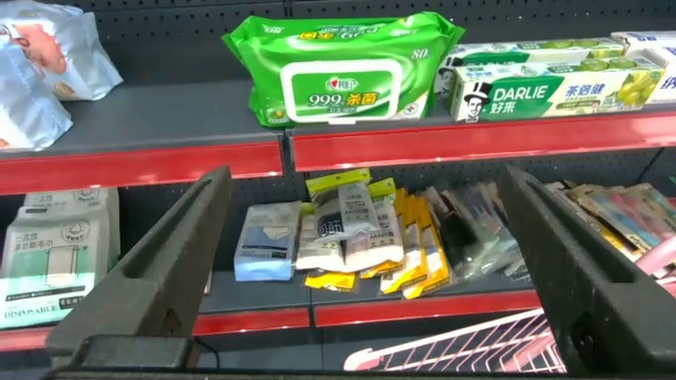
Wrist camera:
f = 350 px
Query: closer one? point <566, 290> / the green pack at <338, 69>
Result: point <566, 290>
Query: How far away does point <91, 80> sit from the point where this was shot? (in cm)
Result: 42.4
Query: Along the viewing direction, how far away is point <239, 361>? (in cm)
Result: 91.2
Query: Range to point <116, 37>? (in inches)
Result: 22.0
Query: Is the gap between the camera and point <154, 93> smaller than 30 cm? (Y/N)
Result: N.
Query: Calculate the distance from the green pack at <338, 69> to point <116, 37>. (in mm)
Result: 464
